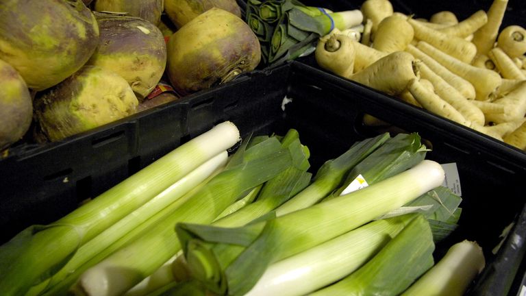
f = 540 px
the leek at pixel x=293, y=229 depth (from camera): 51 cm
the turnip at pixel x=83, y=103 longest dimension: 10 cm
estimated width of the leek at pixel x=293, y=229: 3 cm
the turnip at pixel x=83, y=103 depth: 57 cm
